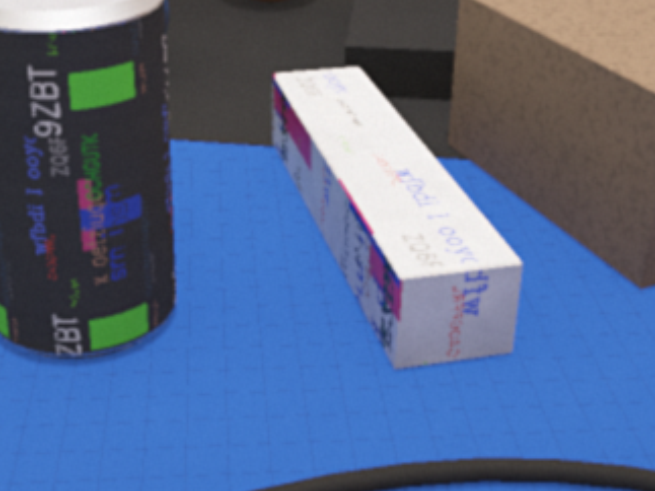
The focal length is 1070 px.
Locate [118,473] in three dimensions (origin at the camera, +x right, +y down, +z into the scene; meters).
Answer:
(-0.061, 0.066, 0.318)

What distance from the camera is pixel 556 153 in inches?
17.36

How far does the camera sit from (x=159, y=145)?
1.131ft

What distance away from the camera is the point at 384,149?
1.405 feet

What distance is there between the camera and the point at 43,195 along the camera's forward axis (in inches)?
12.93

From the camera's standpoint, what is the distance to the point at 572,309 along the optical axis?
40.0 centimetres

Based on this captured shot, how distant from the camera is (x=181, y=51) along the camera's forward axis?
0.63 meters

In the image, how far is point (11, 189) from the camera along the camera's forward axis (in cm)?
33.0

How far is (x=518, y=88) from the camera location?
0.46m

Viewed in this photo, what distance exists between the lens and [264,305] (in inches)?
15.59

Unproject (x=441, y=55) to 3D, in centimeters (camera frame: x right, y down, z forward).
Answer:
(5.9, -9.9, 55.7)
